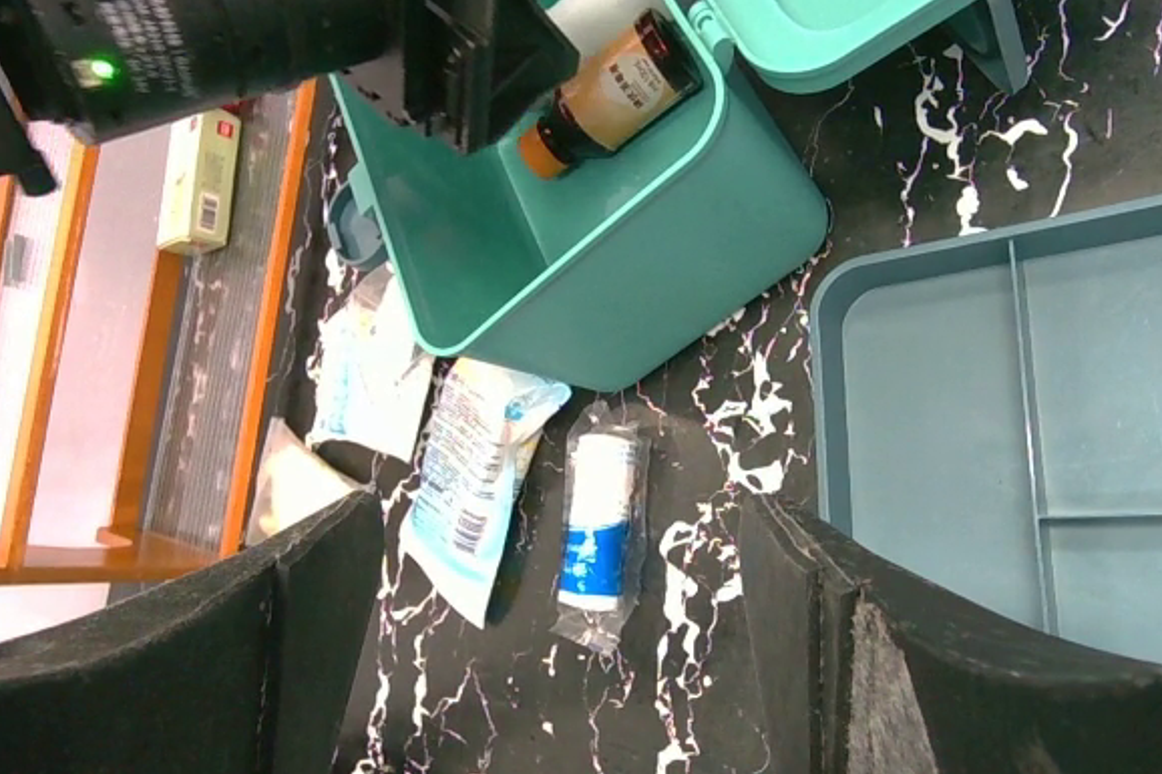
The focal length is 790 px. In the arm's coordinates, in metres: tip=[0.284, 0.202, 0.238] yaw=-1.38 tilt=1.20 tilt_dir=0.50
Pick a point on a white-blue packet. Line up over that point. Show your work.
White-blue packet: at (491, 411)
Spot straight below the gripper: (898, 548)
Gap right in the picture ≈ -0.190 m
Gap up in the picture ≈ 0.074 m
Picture right, in the arm's axes = (cos(yaw), sin(yaw)) = (cos(-1.38), sin(-1.38)) = (0.190, -0.982)
Picture up, in the arm's axes = (-sin(yaw), cos(yaw)) = (0.982, 0.190)
Move = gap right × picture right + gap up × picture up = -0.190 × (0.190, -0.982) + 0.074 × (0.982, 0.190) = (0.037, 0.201) m
Target = tip + move = (0.284, 0.202) + (0.037, 0.201) = (0.321, 0.403) m
Length of the move = √(0.037² + 0.201²) = 0.204 m
Lined up already (within 0.02 m)? 0.204 ≥ 0.02, so no
